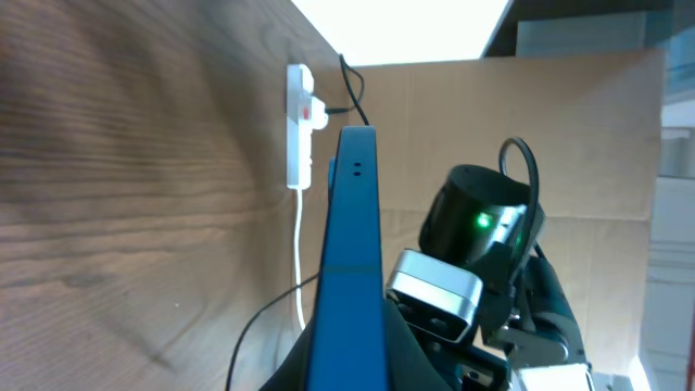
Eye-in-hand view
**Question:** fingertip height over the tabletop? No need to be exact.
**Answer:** 8 in

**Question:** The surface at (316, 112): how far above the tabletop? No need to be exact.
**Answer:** 2 in

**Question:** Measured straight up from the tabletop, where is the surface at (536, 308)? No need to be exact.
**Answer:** 12 in

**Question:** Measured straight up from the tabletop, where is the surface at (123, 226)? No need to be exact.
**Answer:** 0 in

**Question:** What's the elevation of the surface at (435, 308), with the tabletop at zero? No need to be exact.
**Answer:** 9 in

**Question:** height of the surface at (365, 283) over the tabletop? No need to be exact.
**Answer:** 9 in

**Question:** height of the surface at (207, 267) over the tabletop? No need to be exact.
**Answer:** 0 in

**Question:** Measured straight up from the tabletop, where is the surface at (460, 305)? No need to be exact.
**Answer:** 10 in

